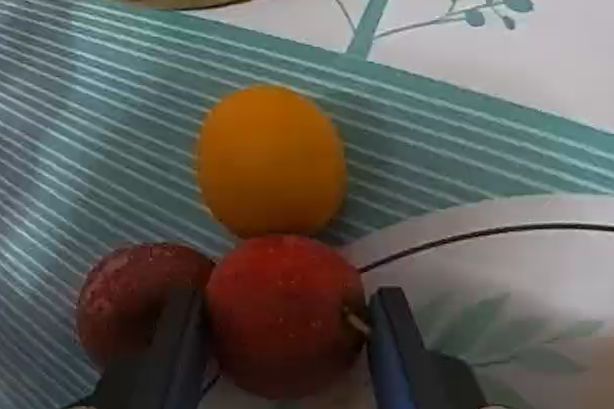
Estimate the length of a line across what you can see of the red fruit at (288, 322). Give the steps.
Physical size: about 3.2 cm
Edges: (274, 236), (301, 397)
Apparent size = sqrt((301 - 274)^2 + (397 - 236)^2) = 163 px
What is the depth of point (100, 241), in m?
0.173
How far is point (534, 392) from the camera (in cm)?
11.5
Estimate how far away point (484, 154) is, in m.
0.135
